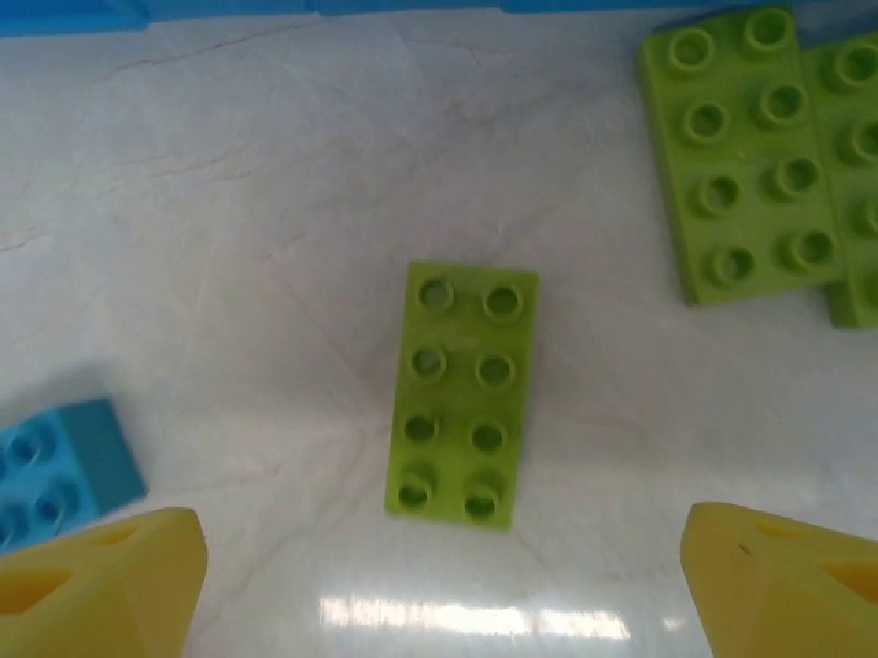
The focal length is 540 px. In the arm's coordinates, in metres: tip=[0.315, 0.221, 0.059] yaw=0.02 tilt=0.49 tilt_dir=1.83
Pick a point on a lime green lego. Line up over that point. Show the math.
Lime green lego: pixel (468, 328)
Spot straight below the gripper: (460, 478)
Offset right in the picture ≈ 0.003 m
Offset up in the picture ≈ 0.036 m
Picture right, in the arm's axes = (cos(yaw), sin(yaw)) = (cos(0.02), sin(0.02)) = (1.000, 0.020)
Picture up, in the arm's axes = (-sin(yaw), cos(yaw)) = (-0.020, 1.000)
Move = offset right × picture right + offset up × picture up = 0.003 × (1.000, 0.020) + 0.036 × (-0.020, 1.000) = (0.002, 0.036) m
Goal = tip + move = (0.315, 0.221) + (0.002, 0.036) = (0.317, 0.257) m
Length of the move = √(0.002² + 0.036²) = 0.036 m
Already lined up (within 0.02 m)? 0.036 ≥ 0.02, so no
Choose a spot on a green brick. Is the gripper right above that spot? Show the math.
Green brick: pixel (742, 172)
Spot straight below the gripper: (460, 478)
Offset right in the picture ≈ 0.065 m
Offset up in the picture ≈ 0.071 m
Picture right, in the arm's axes = (cos(yaw), sin(yaw)) = (cos(0.02), sin(0.02)) = (1.000, 0.020)
Picture up, in the arm's axes = (-sin(yaw), cos(yaw)) = (-0.020, 1.000)
Move = offset right × picture right + offset up × picture up = 0.065 × (1.000, 0.020) + 0.071 × (-0.020, 1.000) = (0.064, 0.072) m
Goal = tip + move = (0.315, 0.221) + (0.064, 0.072) = (0.379, 0.293) m
Length of the move = √(0.064² + 0.072²) = 0.096 m
Lined up (within 0.02 m)? 0.096 ≥ 0.02, so no
